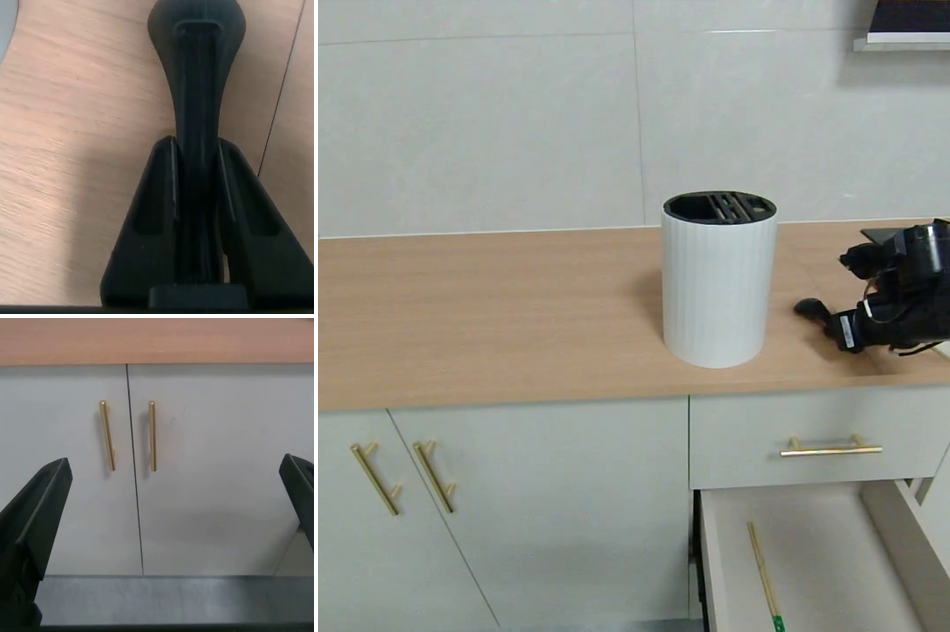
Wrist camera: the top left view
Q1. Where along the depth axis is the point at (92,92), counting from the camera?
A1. ~14.0 cm

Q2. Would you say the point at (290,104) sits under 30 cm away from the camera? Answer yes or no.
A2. yes

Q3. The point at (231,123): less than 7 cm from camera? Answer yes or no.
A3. no

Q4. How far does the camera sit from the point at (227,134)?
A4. ~13.6 cm

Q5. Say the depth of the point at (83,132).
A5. ~13.7 cm

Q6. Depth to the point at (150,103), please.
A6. ~13.9 cm

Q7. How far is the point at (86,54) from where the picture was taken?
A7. ~14.1 cm

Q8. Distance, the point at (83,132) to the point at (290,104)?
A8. ~10.5 cm

